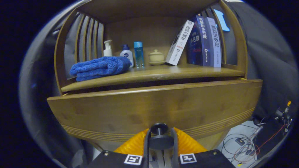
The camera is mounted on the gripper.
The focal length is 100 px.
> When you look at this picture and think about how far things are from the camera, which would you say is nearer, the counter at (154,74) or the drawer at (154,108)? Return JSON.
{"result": "drawer"}
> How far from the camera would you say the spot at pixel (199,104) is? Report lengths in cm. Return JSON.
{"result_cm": 13.1}
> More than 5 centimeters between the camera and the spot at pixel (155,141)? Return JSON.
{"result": true}
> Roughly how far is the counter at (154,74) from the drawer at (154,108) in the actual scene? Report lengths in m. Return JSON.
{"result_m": 0.083}
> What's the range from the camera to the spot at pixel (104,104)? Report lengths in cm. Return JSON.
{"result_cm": 12.5}
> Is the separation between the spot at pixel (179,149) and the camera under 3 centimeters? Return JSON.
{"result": false}
